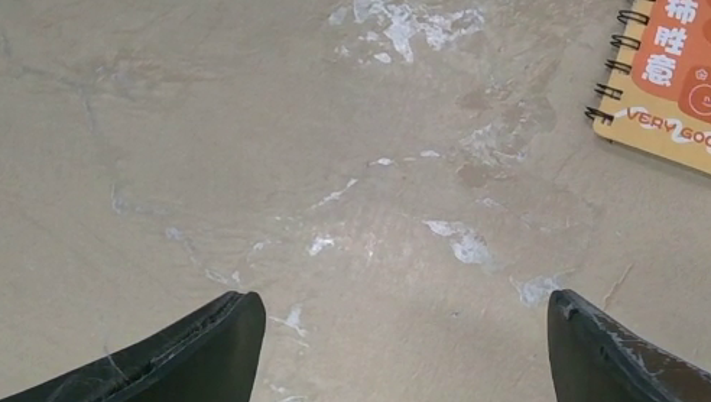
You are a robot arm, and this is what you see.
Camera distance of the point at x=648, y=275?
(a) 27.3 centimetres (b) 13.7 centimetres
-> (a)
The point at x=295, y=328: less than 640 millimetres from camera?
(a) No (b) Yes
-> (b)
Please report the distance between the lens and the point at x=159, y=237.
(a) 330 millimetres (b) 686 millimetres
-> (a)
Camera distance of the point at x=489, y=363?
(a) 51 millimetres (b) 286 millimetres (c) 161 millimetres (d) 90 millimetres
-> (b)
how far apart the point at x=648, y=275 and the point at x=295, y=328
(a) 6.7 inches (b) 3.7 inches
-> (a)
